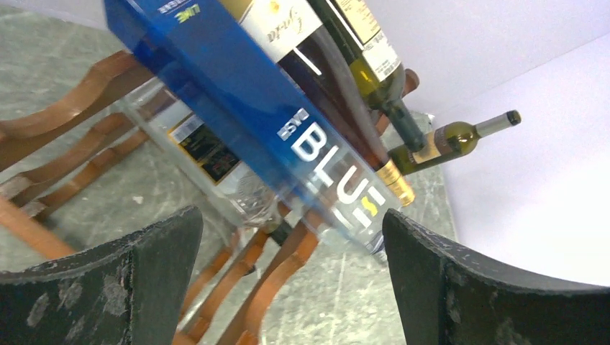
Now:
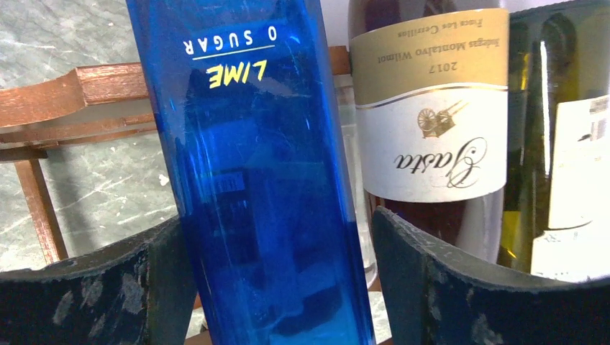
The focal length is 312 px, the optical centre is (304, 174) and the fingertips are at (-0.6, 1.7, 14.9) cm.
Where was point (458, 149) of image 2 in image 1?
[289, 15]
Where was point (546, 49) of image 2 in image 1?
out of view
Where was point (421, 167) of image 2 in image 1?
[280, 33]
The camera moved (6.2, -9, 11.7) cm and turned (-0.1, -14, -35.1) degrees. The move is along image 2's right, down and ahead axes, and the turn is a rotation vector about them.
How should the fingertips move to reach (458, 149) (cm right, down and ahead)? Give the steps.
In image 1: (289, 15)
Lens distortion: small
Corrected for the turn = (289, 15) rotated by (0.1, 14, 35.1) degrees = (462, 50)
Shift in y = 50 - 149 = -99 px
Pixels from centre = 50 - 174 = -124 px
Depth = (focal length * move down - pixels from centre * move ahead) / shift = (312 * (-9) - (-124) * 11.7) / (-99) = (-2808 - (-1450.8)) / (-99) = -1357.2 / (-99) = 13.7 cm
Right of the camera = (x - centre x) * depth / focal length = (458 - 304) * 13.7 / 312 = 6.8 cm
Down from the camera = (y - centre y) * depth / focal length = (149 - 174) * 13.7 / 312 = -1.1 cm
Offset = (right, down, depth) - fingertips = (6.8, -1.1, 13.7) - (-0.6, 1.7, 14.9) = (7.4, -2.8, -1.2) cm
Between the fingers? no
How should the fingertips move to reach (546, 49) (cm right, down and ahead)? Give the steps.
In image 1: out of view, so can't triangulate
Depth by eye ~ 16.6 cm
Right of the camera ~ 13.1 cm
Down from the camera ~ -6.8 cm
Offset = (right, down, depth) - fingertips = (13.1, -6.8, 16.6) - (-0.6, 1.7, 14.9) = (13.7, -8.5, 1.7) cm
Between the fingers? no
